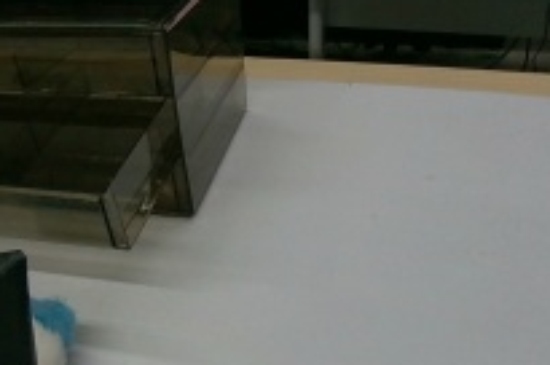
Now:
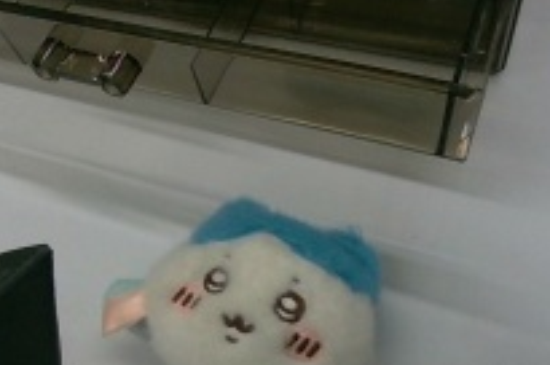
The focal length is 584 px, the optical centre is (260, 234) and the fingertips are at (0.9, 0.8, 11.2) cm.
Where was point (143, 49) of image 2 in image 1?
out of view
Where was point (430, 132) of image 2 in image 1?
[103, 231]
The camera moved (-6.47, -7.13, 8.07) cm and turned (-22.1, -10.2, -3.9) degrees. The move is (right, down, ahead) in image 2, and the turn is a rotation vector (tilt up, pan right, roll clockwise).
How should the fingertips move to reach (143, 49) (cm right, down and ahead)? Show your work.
Same point in image 1: out of view, so can't triangulate
Estimated depth ≈ 16.7 cm
Right of the camera = (x − centre x) × depth ÷ focal length = (143 − 260) × 16.7 ÷ 584 = -3.3 cm
Down from the camera = (y − centre y) × depth ÷ focal length = (49 − 234) × 16.7 ÷ 584 = -5.3 cm
Offset = (right, down, depth) − fingertips = (-3.3, -5.3, 16.7) − (0.9, 0.8, 11.2) = (-4.2, -6.1, 5.5) cm
Would closing now pinch that exact spot? no
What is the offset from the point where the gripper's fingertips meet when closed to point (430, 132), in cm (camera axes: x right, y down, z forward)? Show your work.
Same point in image 1: (103, 231)
Lens distortion: small
With the camera's turn undone = (103, 231) rotated by (22.1, 10.2, 3.9) degrees = (212, -11)
Shift in x = 212 − 430 = -218 px
Pixels from centre = 212 − 260 = -48 px
Depth = (focal length × move right − pixels from centre × move ahead) ÷ shift = (584 × (-6.47) − (-48) × 8.07) ÷ (-218) = (-3778.48 − (-387.36)) ÷ (-218) = -3391.12 ÷ (-218) = 15.6 cm
Right of the camera = (x − centre x) × depth ÷ focal length = (430 − 260) × 15.6 ÷ 584 = 4.5 cm
Down from the camera = (y − centre y) × depth ÷ focal length = (132 − 234) × 15.6 ÷ 584 = -2.7 cm
Offset = (right, down, depth) − fingertips = (4.5, -2.7, 15.6) − (0.9, 0.8, 11.2) = (3.6, -3.5, 4.4) cm
Would closing now pinch that exact spot? no
